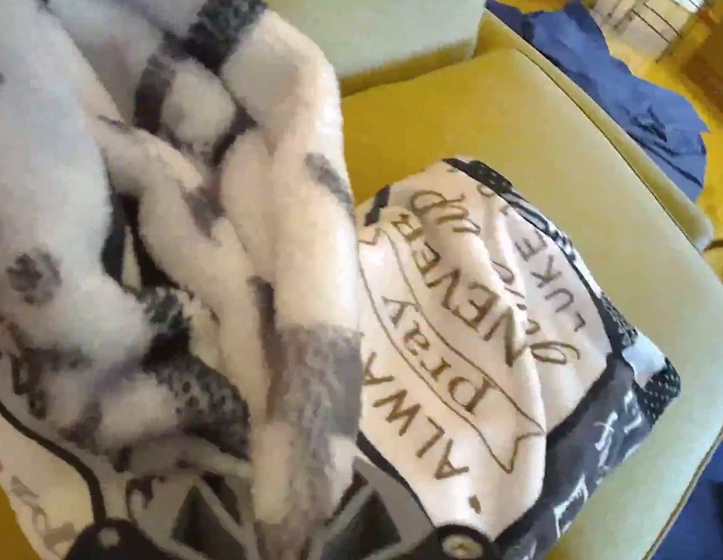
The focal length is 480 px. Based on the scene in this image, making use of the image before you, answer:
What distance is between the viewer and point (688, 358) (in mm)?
598

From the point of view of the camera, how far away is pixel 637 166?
2.897 feet

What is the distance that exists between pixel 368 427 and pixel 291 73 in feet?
0.880

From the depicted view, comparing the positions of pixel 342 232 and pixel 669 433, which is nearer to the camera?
pixel 342 232

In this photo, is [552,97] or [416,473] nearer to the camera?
[416,473]

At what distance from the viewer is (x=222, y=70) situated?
0.345ft

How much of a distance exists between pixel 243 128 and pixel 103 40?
3.6cm

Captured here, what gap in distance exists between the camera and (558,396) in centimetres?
40.4

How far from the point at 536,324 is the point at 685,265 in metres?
0.407

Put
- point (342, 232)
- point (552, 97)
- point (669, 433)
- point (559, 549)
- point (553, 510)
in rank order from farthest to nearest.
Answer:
1. point (552, 97)
2. point (669, 433)
3. point (559, 549)
4. point (553, 510)
5. point (342, 232)

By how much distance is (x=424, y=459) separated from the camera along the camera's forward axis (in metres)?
0.330

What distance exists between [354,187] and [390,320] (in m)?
0.222

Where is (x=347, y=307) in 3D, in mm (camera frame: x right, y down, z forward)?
(-2, 5, 93)

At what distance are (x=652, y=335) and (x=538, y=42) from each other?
2.368m

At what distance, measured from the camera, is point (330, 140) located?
0.347 ft

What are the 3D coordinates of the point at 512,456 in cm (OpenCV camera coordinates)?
(11.6, 13.1, 35.7)

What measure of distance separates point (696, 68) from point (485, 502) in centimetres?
426.0

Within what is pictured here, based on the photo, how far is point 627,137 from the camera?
91.0 cm

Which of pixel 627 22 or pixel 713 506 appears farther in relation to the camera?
pixel 627 22

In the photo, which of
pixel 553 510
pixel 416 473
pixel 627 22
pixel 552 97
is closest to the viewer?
pixel 416 473

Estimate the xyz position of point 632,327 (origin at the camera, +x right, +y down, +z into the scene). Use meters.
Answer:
(0.269, 0.045, 0.477)

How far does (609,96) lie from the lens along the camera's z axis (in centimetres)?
245.4

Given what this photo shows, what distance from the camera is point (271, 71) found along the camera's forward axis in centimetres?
10.7
